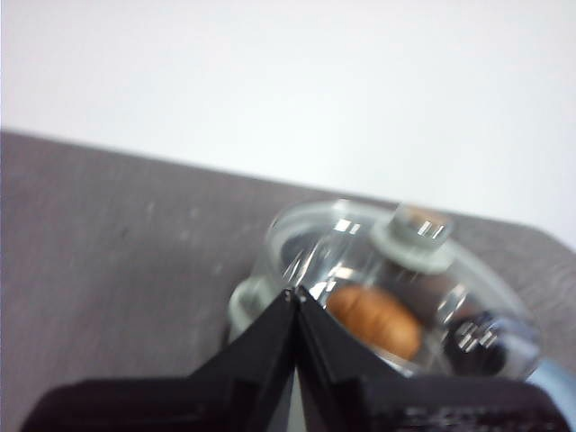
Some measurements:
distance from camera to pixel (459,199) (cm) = 104.6
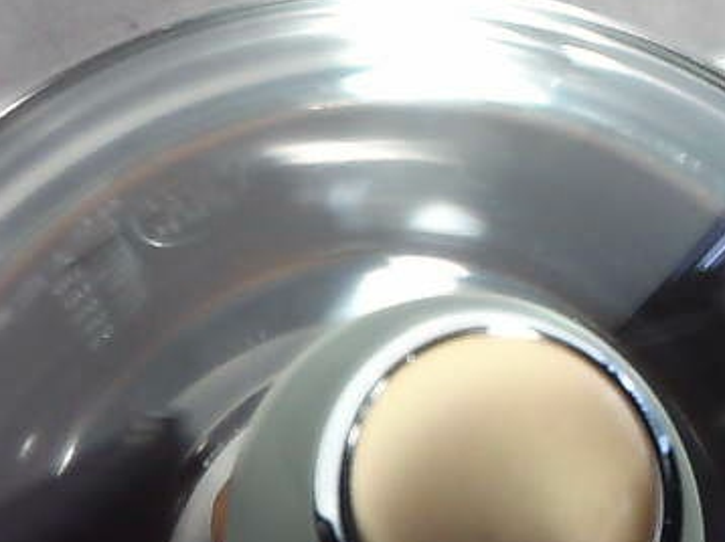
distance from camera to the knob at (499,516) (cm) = 11.1
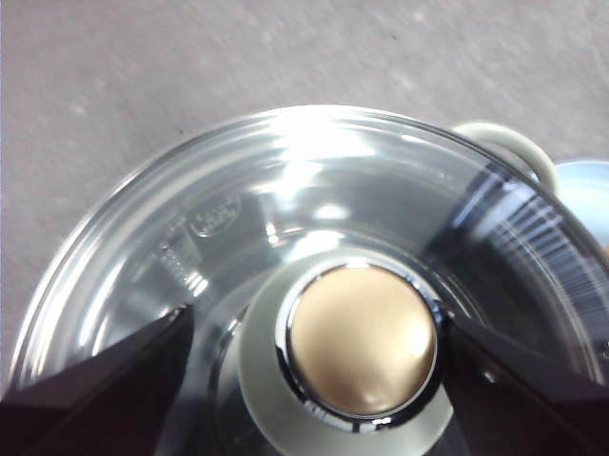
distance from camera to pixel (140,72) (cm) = 39.7
